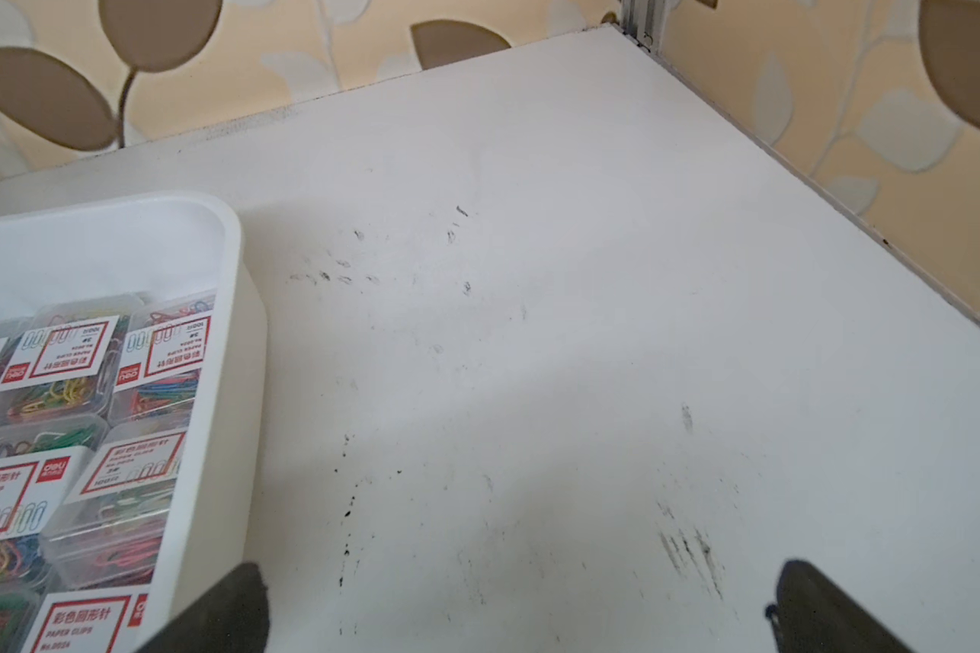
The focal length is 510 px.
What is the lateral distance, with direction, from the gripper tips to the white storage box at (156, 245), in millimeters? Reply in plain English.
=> Seen from the wrist camera, the white storage box at (156, 245) is offset from the fingertips by 203mm to the left.
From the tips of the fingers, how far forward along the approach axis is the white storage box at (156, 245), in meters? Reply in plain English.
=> The forward offset of the white storage box at (156, 245) from the gripper's fingertips along the gripper's axis is 0.204m.
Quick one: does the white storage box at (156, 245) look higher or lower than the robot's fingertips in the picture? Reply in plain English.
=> In the picture, the white storage box at (156, 245) appears higher than the robot's fingertips.
